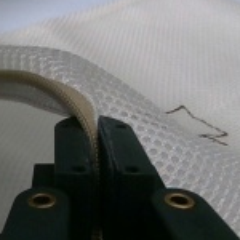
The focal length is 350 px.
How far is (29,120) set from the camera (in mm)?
208

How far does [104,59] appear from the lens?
25.9 cm

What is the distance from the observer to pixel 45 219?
0.063 metres

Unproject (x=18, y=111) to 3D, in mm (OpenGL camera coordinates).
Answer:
(-64, 6, -213)

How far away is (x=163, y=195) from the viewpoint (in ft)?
0.240

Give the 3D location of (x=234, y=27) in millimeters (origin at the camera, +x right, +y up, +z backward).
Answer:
(90, 74, -302)

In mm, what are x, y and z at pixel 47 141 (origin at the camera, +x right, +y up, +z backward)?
(-42, -13, -198)

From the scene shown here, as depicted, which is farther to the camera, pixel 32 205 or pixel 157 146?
pixel 157 146

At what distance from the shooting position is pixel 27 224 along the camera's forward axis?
0.061 meters

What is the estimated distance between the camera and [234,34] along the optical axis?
0.296m

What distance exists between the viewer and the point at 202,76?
256mm

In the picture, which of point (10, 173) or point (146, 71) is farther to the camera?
point (146, 71)

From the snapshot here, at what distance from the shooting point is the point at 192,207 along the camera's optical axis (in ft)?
0.233

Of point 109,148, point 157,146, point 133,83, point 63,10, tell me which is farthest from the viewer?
point 63,10

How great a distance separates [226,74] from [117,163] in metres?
0.196

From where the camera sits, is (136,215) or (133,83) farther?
(133,83)

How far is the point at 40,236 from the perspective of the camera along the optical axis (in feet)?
0.192

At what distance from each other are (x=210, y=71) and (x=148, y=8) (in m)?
0.095

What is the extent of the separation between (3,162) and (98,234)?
0.373ft

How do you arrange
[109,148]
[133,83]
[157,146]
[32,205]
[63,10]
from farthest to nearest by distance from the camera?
[63,10]
[133,83]
[157,146]
[109,148]
[32,205]

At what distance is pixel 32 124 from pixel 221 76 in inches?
5.35

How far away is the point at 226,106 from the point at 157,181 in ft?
0.548

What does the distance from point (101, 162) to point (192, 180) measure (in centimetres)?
8.4
